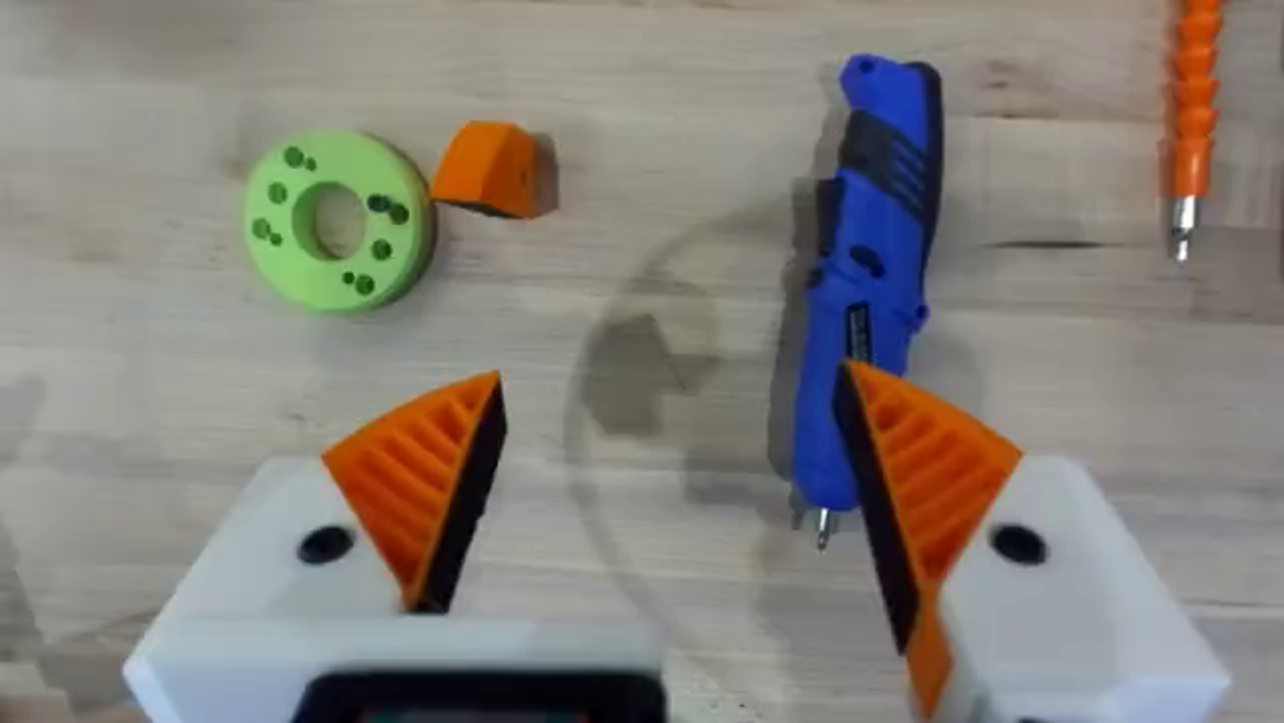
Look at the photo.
From this photo, how wide is the green round disc? No need to be exact. Use a full sentence.

From the image, the width of the green round disc is estimated at 91 mm.

What's the depth of the green round disc in this frame? No need to be exact. Use a full sentence.

Seen from the camera, the green round disc lies at a depth of 349 mm.

How far back from the lens is the blue screwdriver? No need to be exact. Use a full sentence.

In camera coordinates, the blue screwdriver has a depth of 317 mm.

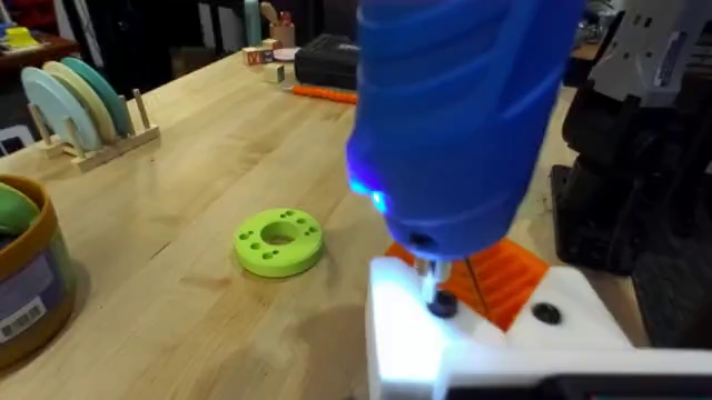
From this photo, how wide is the green disc near column 280, row 235? No need to be exact. Use a full sentence.

From the image, the width of the green disc near column 280, row 235 is estimated at 84 mm.

What's the depth of the green disc near column 280, row 235 in this frame? No need to be exact. Use a full sentence.

Seen from the camera, the green disc near column 280, row 235 lies at a depth of 420 mm.

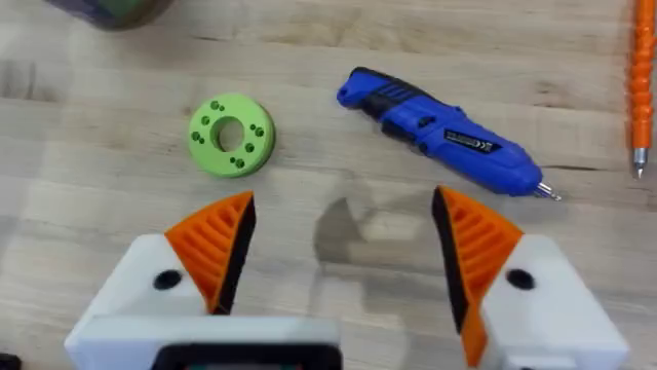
From this photo, how wide is the screwdriver near column 418, row 119? No need to be exact. Use a full sentence.

From the image, the width of the screwdriver near column 418, row 119 is estimated at 48 mm.

What's the depth of the green disc in this frame? No need to be exact. Use a full sentence.

Seen from the camera, the green disc lies at a depth of 392 mm.

